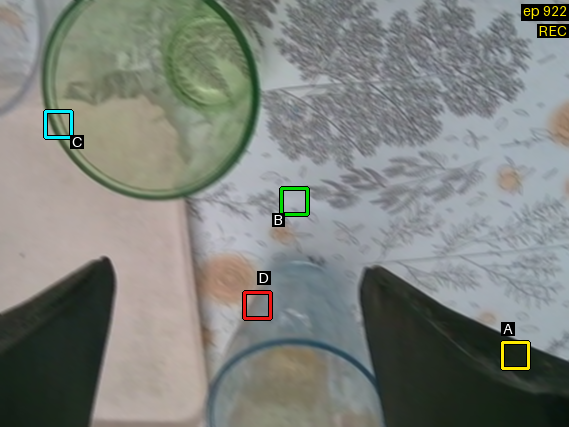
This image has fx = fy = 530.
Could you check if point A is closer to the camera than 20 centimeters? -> Yes.
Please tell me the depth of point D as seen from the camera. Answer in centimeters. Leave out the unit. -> 30.2
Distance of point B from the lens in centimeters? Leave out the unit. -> 35.2
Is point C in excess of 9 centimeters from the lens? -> Yes.
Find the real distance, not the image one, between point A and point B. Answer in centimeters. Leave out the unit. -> 26.9
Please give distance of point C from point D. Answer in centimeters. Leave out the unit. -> 15.2
